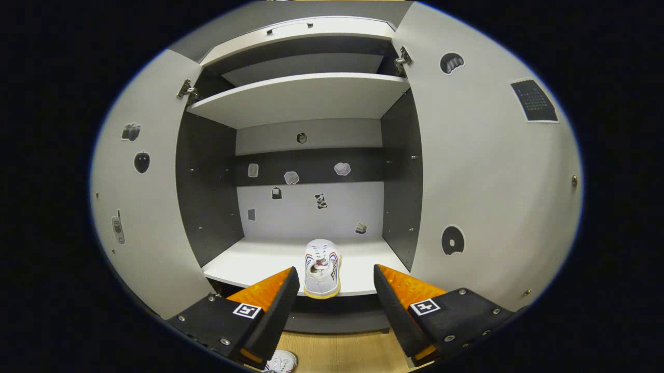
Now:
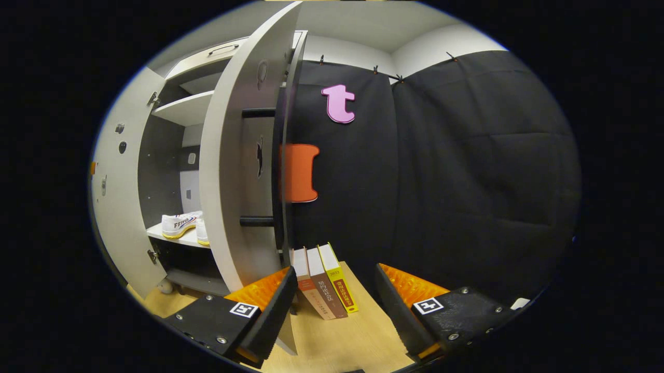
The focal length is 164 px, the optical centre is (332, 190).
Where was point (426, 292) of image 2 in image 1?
on the gripper
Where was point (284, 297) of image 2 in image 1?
on the gripper
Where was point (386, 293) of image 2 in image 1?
on the gripper
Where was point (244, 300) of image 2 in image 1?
on the gripper
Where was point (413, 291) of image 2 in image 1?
on the gripper
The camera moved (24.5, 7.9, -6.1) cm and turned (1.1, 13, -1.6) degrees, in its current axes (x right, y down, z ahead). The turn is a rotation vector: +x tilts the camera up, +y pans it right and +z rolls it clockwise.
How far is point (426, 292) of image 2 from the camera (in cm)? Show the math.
In image 1: it moves with the camera, so can't triangulate
Depth ~ 8.0 cm
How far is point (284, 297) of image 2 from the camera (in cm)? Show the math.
In image 1: it moves with the camera, so can't triangulate
Depth ~ 10.1 cm
